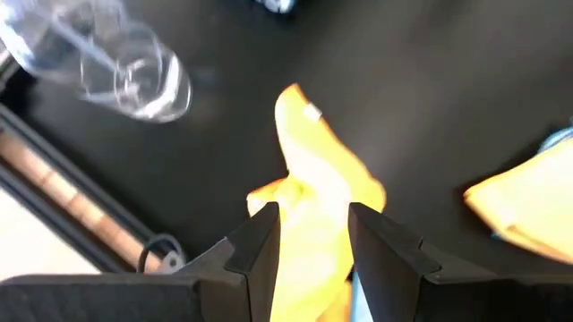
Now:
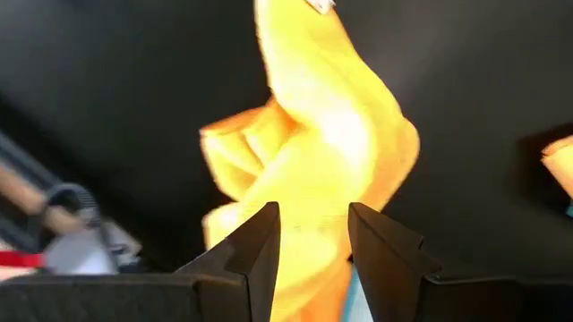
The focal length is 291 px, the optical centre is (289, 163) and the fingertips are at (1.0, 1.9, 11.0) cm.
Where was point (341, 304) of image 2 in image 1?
[345, 321]
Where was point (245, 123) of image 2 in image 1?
[273, 188]
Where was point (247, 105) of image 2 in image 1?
[274, 178]
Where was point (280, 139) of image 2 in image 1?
[296, 198]
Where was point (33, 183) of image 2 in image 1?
[138, 238]
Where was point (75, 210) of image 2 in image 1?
[164, 256]
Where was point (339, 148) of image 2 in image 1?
[333, 202]
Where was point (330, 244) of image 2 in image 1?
[330, 262]
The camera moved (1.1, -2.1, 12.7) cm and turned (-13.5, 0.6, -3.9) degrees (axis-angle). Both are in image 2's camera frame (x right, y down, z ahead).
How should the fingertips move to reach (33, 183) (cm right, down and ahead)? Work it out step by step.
Match in image 1: (138, 238)
Lens distortion: small
With the camera's turn undone = (138, 238) rotated by (13.5, -0.6, 3.9) degrees = (136, 158)
Shift in x = 136 - 33 = 103 px
Pixels from centre = 136 - 289 = -153 px
Depth = (focal length * move right - pixels from centre * move ahead) / shift = (291 * 1.1 - (-153) * 12.7) / 103 = (320.1 - (-1943.1)) / 103 = 2263.2 / 103 = 22.0 cm
Right of the camera: about -19.6 cm
Down from the camera: about 1.5 cm
From the fingertips = (right, down, depth) - fingertips = (-19.6, 1.5, 22.0) - (1.0, 1.9, 11.0) = (-20.6, -0.4, 11.0) cm
Would the fingertips close on that exact spot? no
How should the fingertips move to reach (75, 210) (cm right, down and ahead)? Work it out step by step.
Match in image 1: (164, 256)
Lens distortion: small
With the camera's turn undone = (164, 256) rotated by (13.5, -0.6, 3.9) degrees = (162, 176)
Shift in x = 162 - 75 = 87 px
Pixels from centre = 162 - 289 = -127 px
Depth = (focal length * move right - pixels from centre * move ahead) / shift = (291 * 1.1 - (-127) * 12.7) / 87 = (320.1 - (-1612.9)) / 87 = 1933 / 87 = 22.2 cm
Right of the camera: about -16.5 cm
Down from the camera: about 3.6 cm
From the fingertips = (right, down, depth) - fingertips = (-16.5, 3.6, 22.2) - (1.0, 1.9, 11.0) = (-17.5, 1.7, 11.2) cm
Would the fingertips close on that exact spot? no
